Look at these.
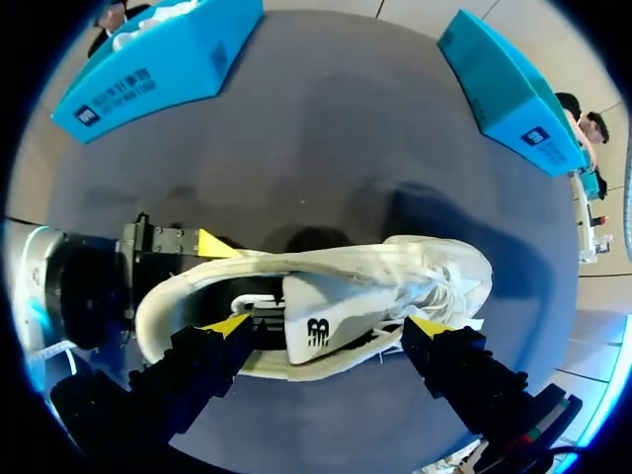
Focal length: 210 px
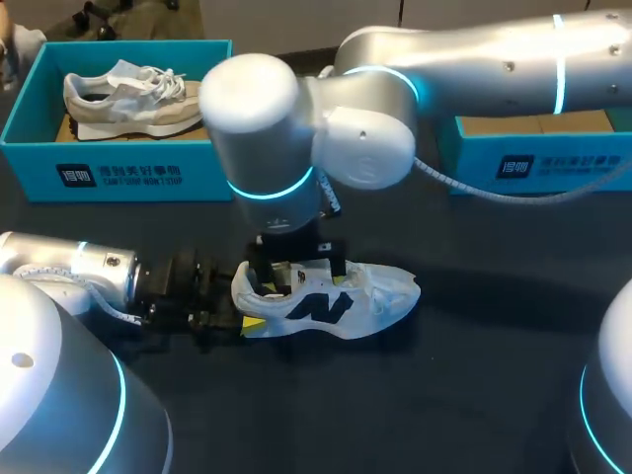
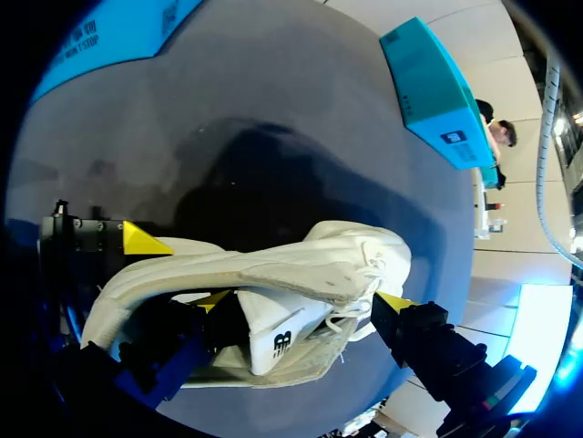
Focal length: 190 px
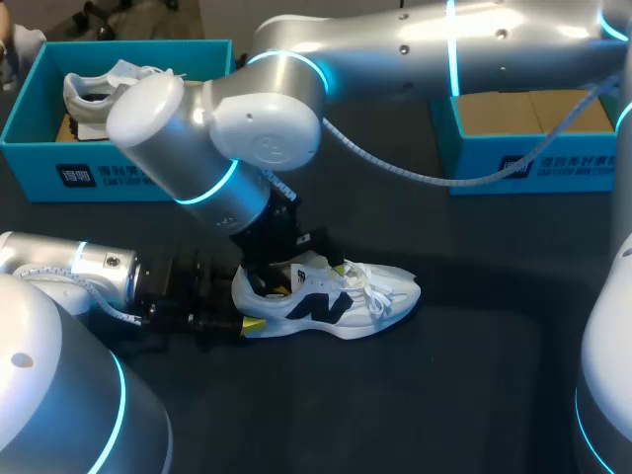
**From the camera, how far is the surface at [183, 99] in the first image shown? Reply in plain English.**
Somewhere near 18.0 centimeters.

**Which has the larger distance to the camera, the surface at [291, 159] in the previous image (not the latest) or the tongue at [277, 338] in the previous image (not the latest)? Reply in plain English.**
The surface at [291, 159] in the previous image (not the latest) lies farther out.

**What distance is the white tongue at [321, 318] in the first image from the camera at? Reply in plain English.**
That's 9.5 centimeters.

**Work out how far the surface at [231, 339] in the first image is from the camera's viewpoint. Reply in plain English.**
Maybe 7.6 centimeters.

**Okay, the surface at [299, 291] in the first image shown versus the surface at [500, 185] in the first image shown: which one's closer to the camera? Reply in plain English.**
I'd say the surface at [299, 291] in the first image shown.

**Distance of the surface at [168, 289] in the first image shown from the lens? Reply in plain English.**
It's about 8.0 centimeters away.

